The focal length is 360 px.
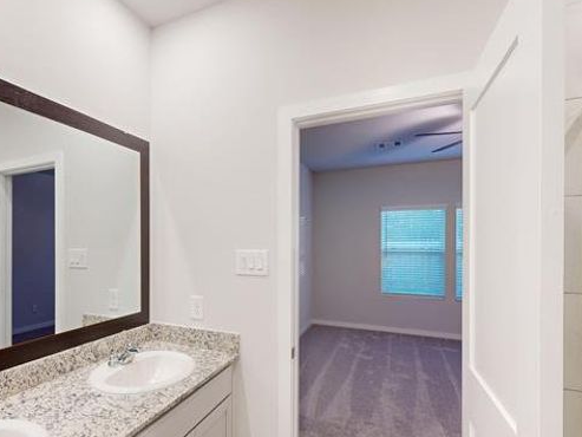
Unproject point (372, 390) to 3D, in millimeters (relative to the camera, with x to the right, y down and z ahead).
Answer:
(644, 1588, 3397)

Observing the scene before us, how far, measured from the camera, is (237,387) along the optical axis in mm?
1684

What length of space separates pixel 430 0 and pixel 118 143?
1.45 metres

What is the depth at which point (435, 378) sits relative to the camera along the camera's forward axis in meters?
3.83

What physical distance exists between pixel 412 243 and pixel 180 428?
189 inches

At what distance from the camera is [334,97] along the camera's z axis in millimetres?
1668

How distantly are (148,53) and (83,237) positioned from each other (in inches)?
43.0

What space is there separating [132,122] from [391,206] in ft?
14.4

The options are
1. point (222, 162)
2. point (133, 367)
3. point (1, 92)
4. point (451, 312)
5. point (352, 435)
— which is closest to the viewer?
point (1, 92)

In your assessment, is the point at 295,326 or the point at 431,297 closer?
the point at 295,326

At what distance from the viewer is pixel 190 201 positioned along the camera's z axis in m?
1.82

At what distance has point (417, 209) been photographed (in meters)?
5.53

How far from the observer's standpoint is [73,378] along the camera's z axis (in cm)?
126

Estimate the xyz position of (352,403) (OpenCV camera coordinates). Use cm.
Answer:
(43, 157, 308)

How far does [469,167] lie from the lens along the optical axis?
1.44 m

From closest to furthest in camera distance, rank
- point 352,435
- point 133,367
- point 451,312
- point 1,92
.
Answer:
point 1,92 → point 133,367 → point 352,435 → point 451,312

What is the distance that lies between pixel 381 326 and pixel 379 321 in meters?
0.07

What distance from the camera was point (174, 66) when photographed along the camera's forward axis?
1906mm

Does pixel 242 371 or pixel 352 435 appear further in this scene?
pixel 352 435

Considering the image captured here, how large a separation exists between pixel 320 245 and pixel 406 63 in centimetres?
441

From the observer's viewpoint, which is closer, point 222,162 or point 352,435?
point 222,162

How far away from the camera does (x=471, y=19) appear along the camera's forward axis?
5.06 ft

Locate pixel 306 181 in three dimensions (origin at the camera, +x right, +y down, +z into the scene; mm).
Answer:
(67, -492, 5408)
